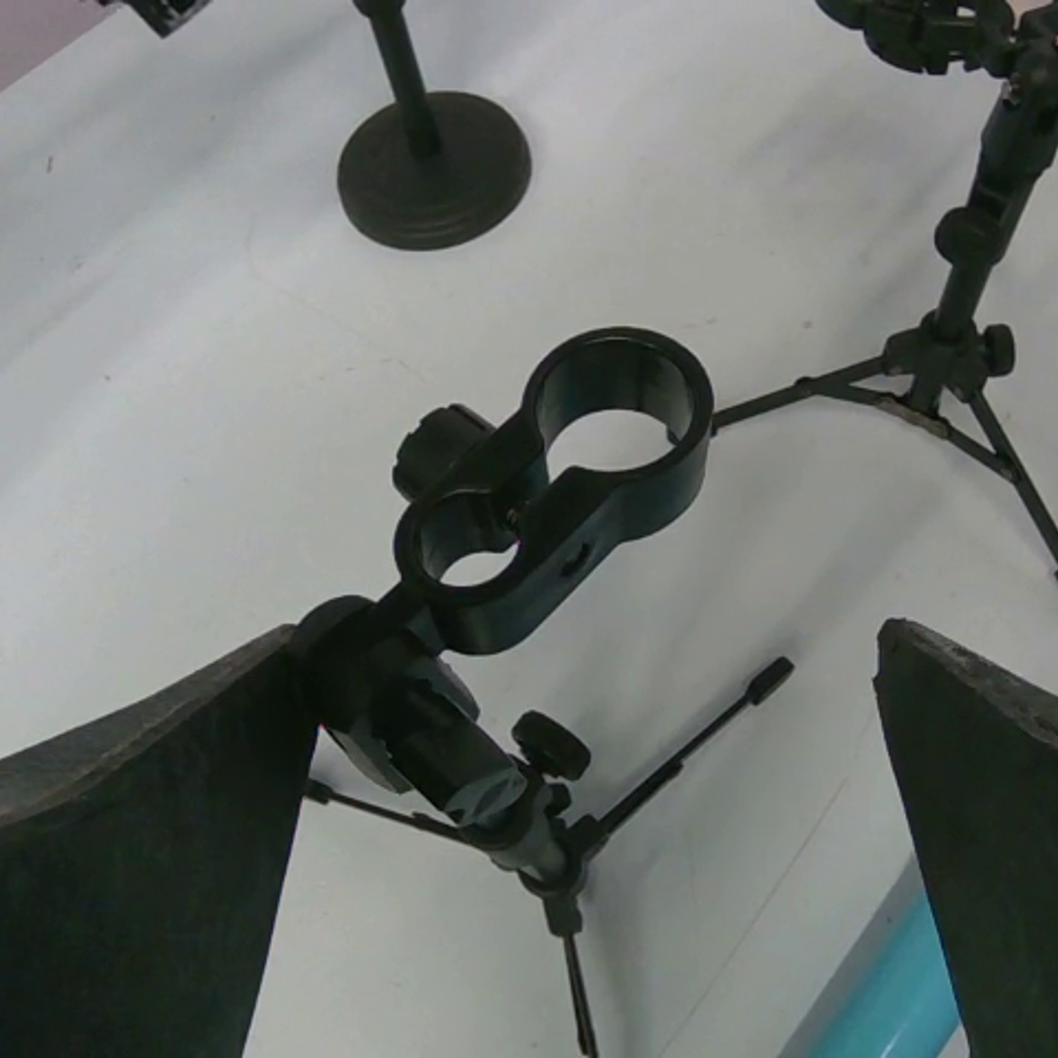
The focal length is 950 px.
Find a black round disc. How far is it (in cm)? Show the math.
Pixel: (426, 203)
Edges: (342, 197), (527, 146)
Span in the image = √((527 - 342)² + (197 - 146)²) = 192 px
Real span ≈ 10.7 cm
Distance from the camera = focal length × real span / span in the image = 950 × 10.7 / 192 = 52.9 cm
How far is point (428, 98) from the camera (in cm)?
54.7
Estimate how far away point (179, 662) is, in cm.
42.7
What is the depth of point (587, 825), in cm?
34.4
